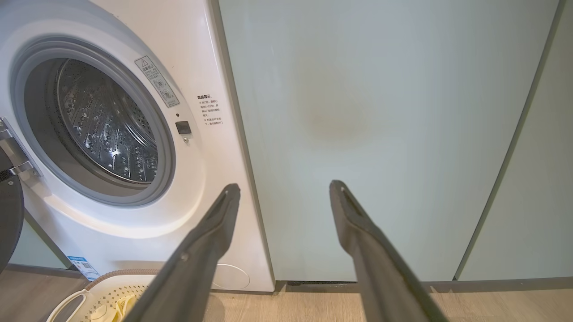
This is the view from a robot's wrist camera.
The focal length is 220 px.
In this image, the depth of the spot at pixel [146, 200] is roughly 46.7 cm.
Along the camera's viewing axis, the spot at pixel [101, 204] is 49.2 cm out.
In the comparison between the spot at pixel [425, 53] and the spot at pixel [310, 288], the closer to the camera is the spot at pixel [425, 53].
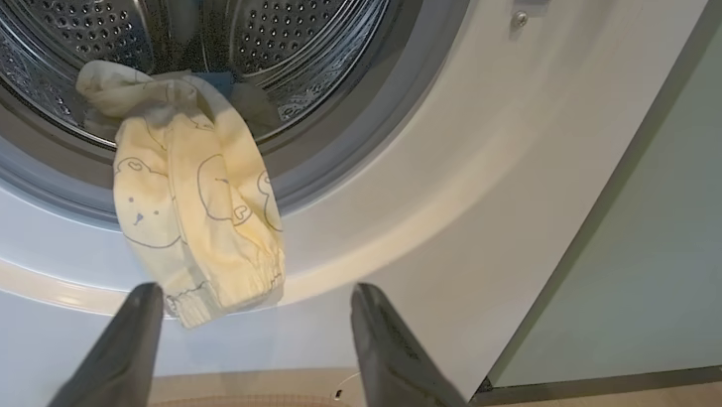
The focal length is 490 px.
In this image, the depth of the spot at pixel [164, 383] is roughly 42.2 cm.
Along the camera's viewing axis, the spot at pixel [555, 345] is 52.0 cm out.
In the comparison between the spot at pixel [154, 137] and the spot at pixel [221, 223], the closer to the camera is the spot at pixel [221, 223].
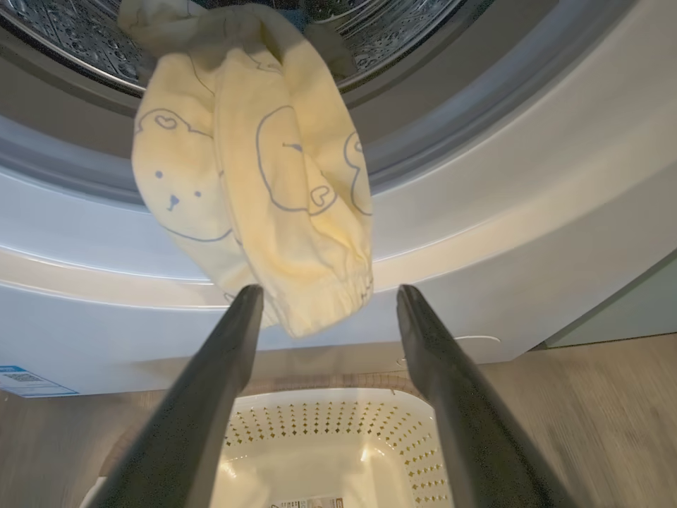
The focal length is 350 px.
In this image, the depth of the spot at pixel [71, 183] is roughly 15.8 cm.
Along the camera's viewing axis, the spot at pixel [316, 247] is 14.8 cm out.
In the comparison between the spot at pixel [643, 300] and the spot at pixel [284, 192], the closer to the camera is the spot at pixel [284, 192].
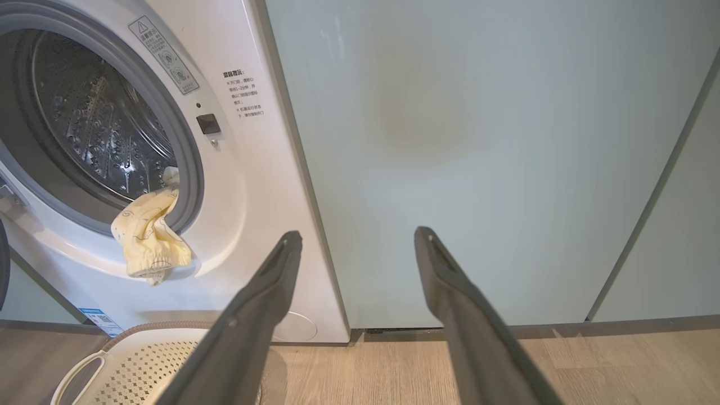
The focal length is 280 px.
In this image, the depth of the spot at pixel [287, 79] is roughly 26.9 cm.
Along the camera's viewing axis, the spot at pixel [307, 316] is 50.5 cm out.
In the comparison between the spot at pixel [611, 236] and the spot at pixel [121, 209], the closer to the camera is the spot at pixel [611, 236].
